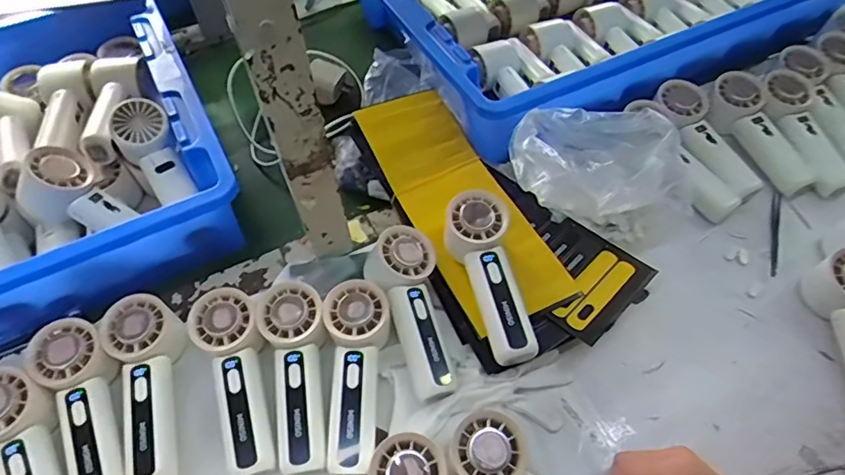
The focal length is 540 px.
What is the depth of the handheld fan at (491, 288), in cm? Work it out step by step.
Opposite edges: (468, 190), (507, 366)
Actual size ≈ 16.0 cm
Size in pixels = √((507 − 468)² + (366 − 190)²) = 180 px
Depth = focal length × actual size ÷ size in pixels = 540 × 16.0 ÷ 180 = 48.0 cm
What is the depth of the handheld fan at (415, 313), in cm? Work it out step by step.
Opposite edges: (385, 230), (455, 389)
Actual size ≈ 15.8 cm
Size in pixels = √((455 − 385)² + (389 − 230)²) = 174 px
Depth = focal length × actual size ÷ size in pixels = 540 × 15.8 ÷ 174 = 49.0 cm
